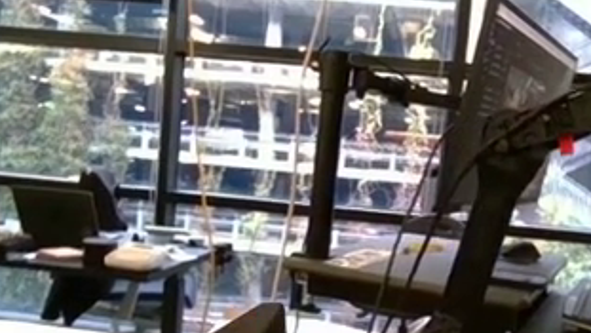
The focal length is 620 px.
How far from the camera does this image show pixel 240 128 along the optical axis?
3.50 metres

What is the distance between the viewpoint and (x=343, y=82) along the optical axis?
1108 millimetres

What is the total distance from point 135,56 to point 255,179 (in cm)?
93.8

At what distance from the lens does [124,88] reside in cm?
361.2

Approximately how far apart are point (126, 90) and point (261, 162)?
33.24 inches

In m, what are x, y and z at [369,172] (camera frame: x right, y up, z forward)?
(0.385, -0.032, 3.159)

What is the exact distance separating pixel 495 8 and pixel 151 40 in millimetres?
2811

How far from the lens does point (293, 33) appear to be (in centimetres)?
343.6

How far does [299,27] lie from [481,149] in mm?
2897

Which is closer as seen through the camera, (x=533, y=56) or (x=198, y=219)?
(x=533, y=56)

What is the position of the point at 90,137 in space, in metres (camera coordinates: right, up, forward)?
(-1.125, 0.147, 3.645)

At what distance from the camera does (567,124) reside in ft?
1.90

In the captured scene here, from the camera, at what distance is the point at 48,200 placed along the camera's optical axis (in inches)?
96.97

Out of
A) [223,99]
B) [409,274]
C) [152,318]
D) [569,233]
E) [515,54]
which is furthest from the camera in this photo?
[223,99]

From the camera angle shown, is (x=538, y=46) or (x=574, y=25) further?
(x=574, y=25)

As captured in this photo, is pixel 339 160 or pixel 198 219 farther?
pixel 198 219

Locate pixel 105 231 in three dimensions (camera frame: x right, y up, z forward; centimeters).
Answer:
(-74.2, -26.3, 254.8)

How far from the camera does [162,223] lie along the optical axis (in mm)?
3591

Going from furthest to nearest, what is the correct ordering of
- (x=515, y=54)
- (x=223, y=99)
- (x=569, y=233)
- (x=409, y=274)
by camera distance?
(x=223, y=99) → (x=569, y=233) → (x=515, y=54) → (x=409, y=274)

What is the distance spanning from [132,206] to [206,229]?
0.44m

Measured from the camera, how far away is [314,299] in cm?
116.3

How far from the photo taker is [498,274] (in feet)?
3.80

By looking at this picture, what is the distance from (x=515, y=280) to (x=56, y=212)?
1.86m
